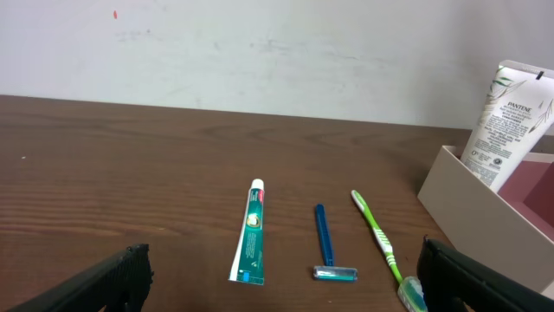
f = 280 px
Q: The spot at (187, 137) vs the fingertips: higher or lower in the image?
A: Higher
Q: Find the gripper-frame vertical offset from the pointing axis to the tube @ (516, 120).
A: Down: 2.4 cm
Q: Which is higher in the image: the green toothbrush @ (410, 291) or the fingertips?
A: The fingertips
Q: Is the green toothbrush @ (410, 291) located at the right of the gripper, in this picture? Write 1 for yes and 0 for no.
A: 1
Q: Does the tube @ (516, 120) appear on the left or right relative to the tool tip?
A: Right
